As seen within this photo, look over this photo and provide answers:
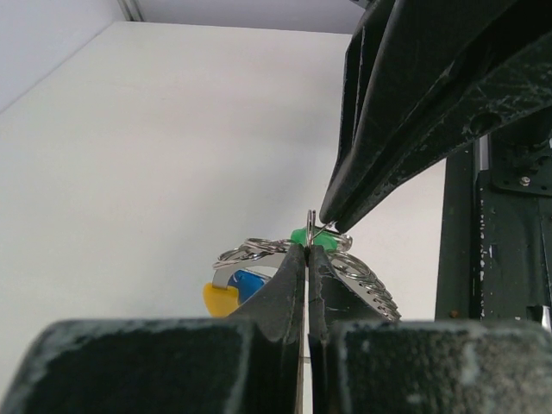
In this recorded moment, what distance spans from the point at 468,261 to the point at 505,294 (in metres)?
0.05

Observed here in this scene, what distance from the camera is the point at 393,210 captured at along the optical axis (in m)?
0.41

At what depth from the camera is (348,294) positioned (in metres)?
0.09

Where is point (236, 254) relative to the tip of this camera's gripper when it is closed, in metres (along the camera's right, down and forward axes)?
(-0.029, 0.001, 0.010)

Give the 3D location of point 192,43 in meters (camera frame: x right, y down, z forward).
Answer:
(-0.156, -0.310, 0.725)

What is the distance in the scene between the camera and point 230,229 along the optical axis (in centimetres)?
43.0

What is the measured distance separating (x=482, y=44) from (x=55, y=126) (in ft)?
2.15

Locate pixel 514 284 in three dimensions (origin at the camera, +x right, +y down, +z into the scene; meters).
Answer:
(0.228, 0.074, 0.332)

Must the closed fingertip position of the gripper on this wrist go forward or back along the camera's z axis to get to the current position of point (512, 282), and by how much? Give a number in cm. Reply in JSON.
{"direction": "forward", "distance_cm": 18.5}

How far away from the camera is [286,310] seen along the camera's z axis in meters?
0.08

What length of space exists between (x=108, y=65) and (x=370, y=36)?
700 millimetres

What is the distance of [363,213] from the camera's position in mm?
147

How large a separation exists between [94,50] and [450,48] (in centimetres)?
82.3

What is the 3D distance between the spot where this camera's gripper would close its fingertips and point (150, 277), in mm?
301

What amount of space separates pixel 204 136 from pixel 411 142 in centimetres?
45.8

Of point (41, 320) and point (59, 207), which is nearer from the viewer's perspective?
point (41, 320)

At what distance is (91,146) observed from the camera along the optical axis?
56.5 cm

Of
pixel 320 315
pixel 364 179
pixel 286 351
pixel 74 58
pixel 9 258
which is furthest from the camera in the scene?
pixel 74 58

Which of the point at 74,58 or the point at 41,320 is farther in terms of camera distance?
the point at 74,58

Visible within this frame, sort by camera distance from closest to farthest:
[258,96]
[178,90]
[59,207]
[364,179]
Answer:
[364,179] < [59,207] < [258,96] < [178,90]

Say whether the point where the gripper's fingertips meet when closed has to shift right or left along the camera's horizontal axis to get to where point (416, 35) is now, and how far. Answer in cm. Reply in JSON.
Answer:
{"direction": "right", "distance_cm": 2.1}

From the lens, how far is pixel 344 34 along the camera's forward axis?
0.68 metres

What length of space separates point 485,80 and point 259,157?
0.42 m

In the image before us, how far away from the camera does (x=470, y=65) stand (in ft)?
0.30

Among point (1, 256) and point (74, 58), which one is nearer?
point (1, 256)

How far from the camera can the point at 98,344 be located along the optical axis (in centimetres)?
3.4

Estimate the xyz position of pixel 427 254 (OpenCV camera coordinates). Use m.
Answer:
(0.158, 0.049, 0.372)
